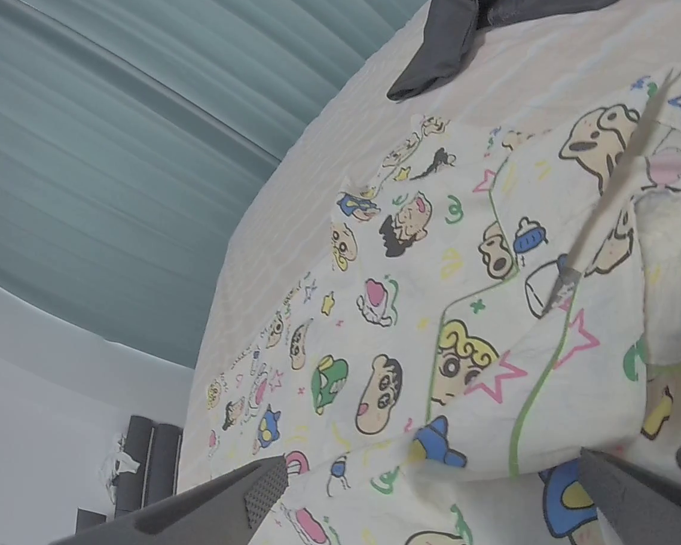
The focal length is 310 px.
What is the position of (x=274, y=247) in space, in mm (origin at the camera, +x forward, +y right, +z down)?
(606, -128, -47)

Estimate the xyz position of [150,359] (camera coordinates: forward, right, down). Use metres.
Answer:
(2.066, -1.380, 0.573)

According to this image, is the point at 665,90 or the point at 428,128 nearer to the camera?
the point at 665,90

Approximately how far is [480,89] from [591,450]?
1.060 ft

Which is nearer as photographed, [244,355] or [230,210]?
[244,355]

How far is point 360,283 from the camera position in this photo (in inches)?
10.36

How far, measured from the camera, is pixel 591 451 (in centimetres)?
6.2

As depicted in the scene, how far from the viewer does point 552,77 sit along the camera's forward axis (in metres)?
0.187

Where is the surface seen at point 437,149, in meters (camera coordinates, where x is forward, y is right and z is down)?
(0.264, 0.084, -0.114)

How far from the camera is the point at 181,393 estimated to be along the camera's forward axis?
2.043 meters

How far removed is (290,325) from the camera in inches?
13.92

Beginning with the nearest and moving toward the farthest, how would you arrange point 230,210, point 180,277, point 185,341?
point 230,210 < point 180,277 < point 185,341

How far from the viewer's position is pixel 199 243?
1.697 metres

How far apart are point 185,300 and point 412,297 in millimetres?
2005

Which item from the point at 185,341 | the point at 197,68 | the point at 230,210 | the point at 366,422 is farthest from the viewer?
the point at 185,341

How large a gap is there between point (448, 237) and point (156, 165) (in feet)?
5.338

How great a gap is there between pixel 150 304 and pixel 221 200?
0.879 m

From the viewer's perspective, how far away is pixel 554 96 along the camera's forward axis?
177 mm

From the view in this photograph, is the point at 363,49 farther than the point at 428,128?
Yes

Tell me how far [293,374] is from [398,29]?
56.60 inches

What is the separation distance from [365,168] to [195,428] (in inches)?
23.54

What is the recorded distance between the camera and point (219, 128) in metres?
1.346

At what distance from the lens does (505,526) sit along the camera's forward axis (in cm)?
7.3
